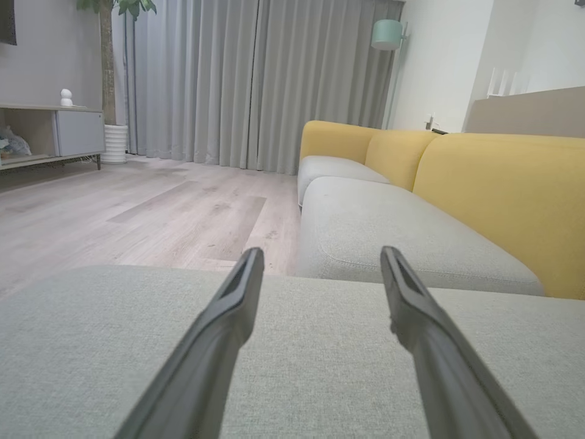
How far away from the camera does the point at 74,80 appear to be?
8.959 feet

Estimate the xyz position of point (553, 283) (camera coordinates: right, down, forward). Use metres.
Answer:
(0.645, 0.158, 0.660)

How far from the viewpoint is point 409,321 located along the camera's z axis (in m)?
0.074

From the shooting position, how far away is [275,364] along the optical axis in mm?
262

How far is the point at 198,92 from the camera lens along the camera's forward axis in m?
3.508

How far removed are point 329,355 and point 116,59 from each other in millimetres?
4067

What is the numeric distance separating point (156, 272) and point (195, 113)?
137.74 inches

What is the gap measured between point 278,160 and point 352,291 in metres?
3.389

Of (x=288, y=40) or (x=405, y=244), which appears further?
(x=288, y=40)

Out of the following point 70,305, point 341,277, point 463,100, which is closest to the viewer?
point 70,305

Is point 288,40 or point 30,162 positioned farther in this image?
point 288,40

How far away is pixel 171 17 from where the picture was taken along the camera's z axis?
3314 mm

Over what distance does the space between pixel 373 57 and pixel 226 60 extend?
1.648 m

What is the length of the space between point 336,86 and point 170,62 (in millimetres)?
1855

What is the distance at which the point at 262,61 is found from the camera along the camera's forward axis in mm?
3410

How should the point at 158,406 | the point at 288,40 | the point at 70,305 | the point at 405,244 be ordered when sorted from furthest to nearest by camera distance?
the point at 288,40 → the point at 405,244 → the point at 70,305 → the point at 158,406

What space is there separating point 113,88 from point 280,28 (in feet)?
5.925

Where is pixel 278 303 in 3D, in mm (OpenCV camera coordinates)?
(-16, 104, 364)

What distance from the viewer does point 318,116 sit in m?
3.542

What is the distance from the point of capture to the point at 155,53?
11.203 ft

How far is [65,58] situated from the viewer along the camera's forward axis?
260.2cm

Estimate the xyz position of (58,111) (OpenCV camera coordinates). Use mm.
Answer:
(-1592, -739, 2145)

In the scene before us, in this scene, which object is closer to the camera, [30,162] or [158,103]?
[30,162]
